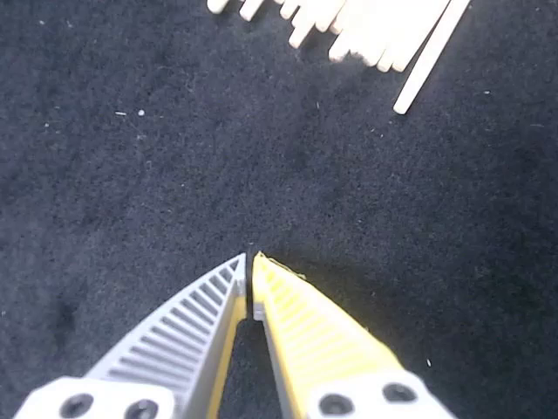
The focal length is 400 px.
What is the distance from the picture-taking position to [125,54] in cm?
14.4

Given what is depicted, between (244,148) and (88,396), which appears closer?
(88,396)

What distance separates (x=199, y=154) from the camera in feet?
0.462

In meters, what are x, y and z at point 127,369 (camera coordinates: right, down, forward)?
(-0.029, 0.034, 0.082)

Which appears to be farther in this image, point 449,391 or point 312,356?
point 449,391

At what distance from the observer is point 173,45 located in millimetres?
144

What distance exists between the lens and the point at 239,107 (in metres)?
0.141

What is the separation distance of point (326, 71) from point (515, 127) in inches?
2.71

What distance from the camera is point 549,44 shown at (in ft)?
0.463

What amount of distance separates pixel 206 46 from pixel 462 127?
0.313ft

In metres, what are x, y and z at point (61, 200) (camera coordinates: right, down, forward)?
(-0.074, -0.002, 0.141)

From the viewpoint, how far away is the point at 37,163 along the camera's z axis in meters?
0.142

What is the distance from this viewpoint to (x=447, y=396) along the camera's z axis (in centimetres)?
13.3

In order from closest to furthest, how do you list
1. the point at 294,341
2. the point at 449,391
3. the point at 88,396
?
the point at 88,396 < the point at 294,341 < the point at 449,391

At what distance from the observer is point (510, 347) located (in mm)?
133

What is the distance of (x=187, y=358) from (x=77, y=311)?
0.240 feet

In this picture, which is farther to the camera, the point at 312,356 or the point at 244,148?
the point at 244,148

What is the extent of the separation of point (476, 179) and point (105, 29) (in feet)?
0.468

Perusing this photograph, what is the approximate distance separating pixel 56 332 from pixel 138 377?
0.251 ft

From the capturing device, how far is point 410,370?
13.4cm

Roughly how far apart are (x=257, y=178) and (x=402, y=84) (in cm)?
6.1

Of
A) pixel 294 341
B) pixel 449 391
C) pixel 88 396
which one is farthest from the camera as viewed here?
pixel 449 391

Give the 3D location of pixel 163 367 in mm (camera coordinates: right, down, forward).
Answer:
(-22, 34, 82)
